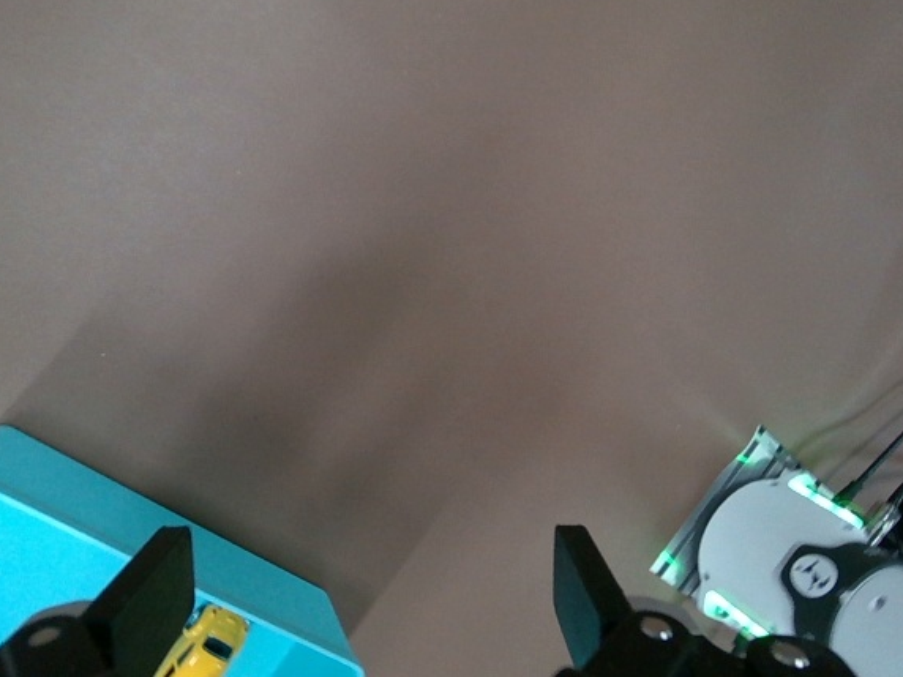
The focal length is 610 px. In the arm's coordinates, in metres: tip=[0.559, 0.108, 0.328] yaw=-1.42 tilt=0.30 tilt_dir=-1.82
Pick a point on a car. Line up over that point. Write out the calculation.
Car: at (213, 633)
Spot straight below the gripper: (283, 304)
Error right in the picture ≈ -0.071 m
Error up in the picture ≈ -0.250 m
Picture right, in the arm's axes = (cos(yaw), sin(yaw)) = (cos(-1.42), sin(-1.42)) = (0.150, -0.989)
Picture up, in the arm's axes = (-sin(yaw), cos(yaw)) = (0.989, 0.150)
Move = error right · picture right + error up · picture up = -0.071 · (0.150, -0.989) + (-0.250) · (0.989, 0.150) = (-0.258, 0.033) m
New position = tip + move = (0.559, 0.108) + (-0.258, 0.033) = (0.301, 0.141) m
Distance to move = √((-0.258)² + 0.033²) = 0.260 m
Lined up already (within 0.02 m)? 0.260 ≥ 0.02, so no
